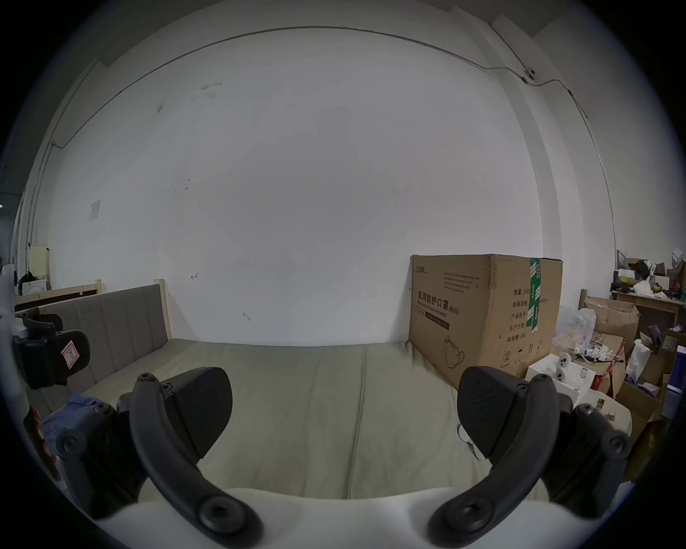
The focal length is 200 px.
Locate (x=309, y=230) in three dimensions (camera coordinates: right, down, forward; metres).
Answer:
(-0.175, -0.230, 1.030)

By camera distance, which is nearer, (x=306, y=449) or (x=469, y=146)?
(x=306, y=449)

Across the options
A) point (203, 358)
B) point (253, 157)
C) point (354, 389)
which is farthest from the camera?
point (253, 157)

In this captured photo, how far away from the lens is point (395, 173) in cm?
104.2

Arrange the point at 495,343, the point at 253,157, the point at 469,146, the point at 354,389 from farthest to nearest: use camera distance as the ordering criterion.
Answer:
1. the point at 469,146
2. the point at 253,157
3. the point at 354,389
4. the point at 495,343

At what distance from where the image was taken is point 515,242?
1.16 m

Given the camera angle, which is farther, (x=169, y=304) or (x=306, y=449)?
(x=169, y=304)

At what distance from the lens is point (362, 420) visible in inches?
19.58

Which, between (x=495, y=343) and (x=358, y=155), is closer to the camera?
(x=495, y=343)

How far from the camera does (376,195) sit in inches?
41.13

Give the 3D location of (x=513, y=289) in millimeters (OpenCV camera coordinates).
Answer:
(559, 47, 511)

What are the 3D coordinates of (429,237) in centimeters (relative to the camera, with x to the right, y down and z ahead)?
(50.1, -21.3, 109.1)

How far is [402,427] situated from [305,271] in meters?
0.83

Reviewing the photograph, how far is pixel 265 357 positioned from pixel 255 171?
0.99m

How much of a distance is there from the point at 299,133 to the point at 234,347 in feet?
4.16

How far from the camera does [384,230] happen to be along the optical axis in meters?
1.06

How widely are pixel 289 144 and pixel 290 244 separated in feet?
1.92

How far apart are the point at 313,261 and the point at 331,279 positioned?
13.1cm

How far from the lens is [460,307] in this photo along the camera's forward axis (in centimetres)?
66.1

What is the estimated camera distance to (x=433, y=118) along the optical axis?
40.57 inches

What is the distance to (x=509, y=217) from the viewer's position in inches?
44.75

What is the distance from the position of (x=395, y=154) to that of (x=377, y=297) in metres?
0.84

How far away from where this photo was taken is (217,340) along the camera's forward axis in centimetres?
102.2
